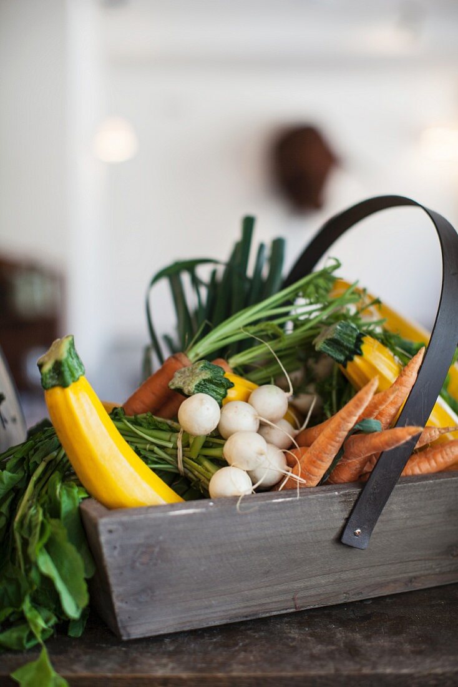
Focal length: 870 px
In camera coordinates, the spot at (326, 581) has a depth of 81.6 centimeters.
The depth of the bunch of turnips at (241, 433) is 82.7 centimeters.
Seen from the camera, the orange carrot at (331, 439) lies at a depth of 81.7 centimeters.
The vector from the orange carrot at (331, 439) to the bunch of turnips at (241, 433) has a length of 8.5 centimeters.
The distance between the lens and the yellow squash at (95, 436) is 77.0 centimeters.
